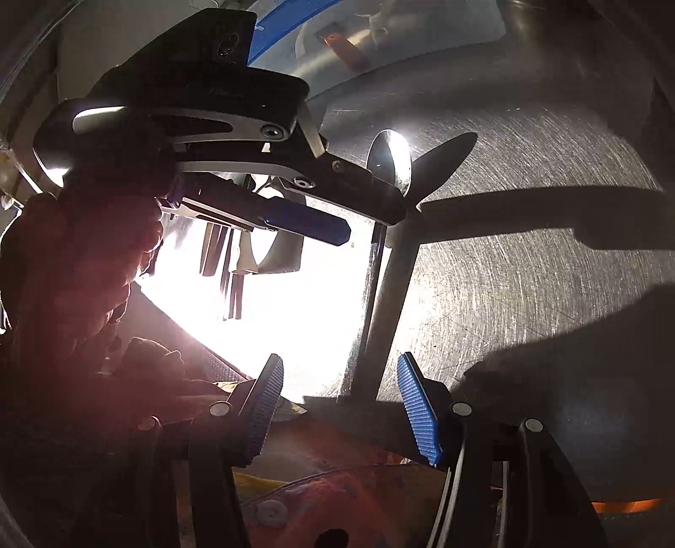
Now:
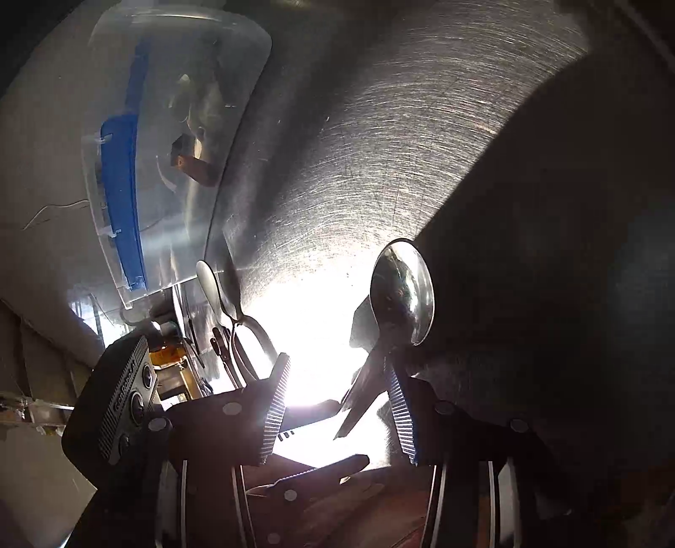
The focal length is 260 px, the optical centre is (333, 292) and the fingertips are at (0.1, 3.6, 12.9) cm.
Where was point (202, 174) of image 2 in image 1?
[351, 57]
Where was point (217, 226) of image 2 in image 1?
[322, 100]
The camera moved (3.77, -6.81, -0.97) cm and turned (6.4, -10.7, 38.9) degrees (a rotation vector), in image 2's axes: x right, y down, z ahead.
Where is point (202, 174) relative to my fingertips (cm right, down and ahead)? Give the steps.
In image 1: (351, 57)
Lens distortion: too large to triangulate
Estimated depth: about 24.5 cm
Right of the camera: about -14.8 cm
Down from the camera: about -13.4 cm
Offset = (right, down, depth) - fingertips = (-14.8, -13.4, 24.5) - (0.1, 3.6, 12.9) = (-14.9, -17.0, 11.6) cm
Between the fingers? no
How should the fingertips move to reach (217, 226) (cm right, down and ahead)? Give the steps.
In image 1: (322, 100)
Lens distortion: too large to triangulate
Estimated depth: about 26.6 cm
Right of the camera: about -13.1 cm
Down from the camera: about -7.4 cm
Offset = (right, down, depth) - fingertips = (-13.1, -7.4, 26.6) - (0.1, 3.6, 12.9) = (-13.2, -11.0, 13.7) cm
Between the fingers? no
